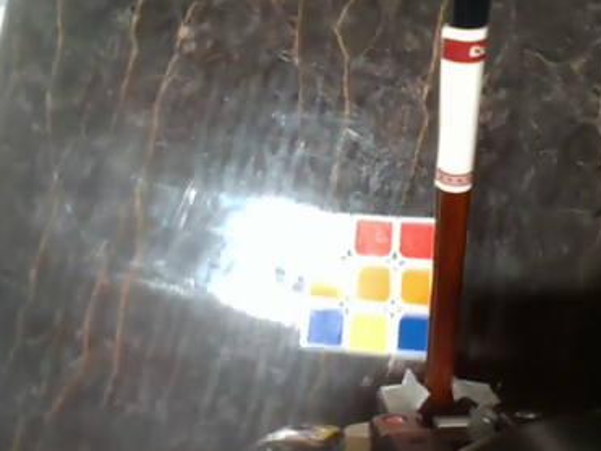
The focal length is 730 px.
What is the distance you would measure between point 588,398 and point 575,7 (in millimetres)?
182

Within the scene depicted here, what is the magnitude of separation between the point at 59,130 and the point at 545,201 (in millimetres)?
238

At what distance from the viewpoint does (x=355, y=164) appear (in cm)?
35.3

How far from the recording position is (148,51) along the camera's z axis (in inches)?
14.40

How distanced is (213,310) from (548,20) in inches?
8.28

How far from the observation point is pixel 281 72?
0.36 meters

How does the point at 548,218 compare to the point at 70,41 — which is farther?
the point at 70,41

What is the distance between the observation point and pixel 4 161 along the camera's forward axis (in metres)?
0.37

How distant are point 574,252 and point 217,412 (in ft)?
0.60

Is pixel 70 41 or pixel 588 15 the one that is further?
pixel 70 41

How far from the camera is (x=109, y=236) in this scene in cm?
36.0

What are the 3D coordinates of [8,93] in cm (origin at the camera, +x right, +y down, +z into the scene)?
(-14.5, -6.6, 37.1)

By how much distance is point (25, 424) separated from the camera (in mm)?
356

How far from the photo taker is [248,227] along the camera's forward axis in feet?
1.16

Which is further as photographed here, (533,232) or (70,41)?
(70,41)

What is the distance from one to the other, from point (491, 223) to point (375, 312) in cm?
8.8

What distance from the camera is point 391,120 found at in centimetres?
35.2

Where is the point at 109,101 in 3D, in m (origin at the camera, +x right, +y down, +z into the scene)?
(-0.094, -0.061, 0.366)

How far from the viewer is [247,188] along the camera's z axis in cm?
35.6

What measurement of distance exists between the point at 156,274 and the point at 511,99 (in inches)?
7.45

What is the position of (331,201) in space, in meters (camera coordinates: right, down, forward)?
(0.015, -0.011, 0.352)
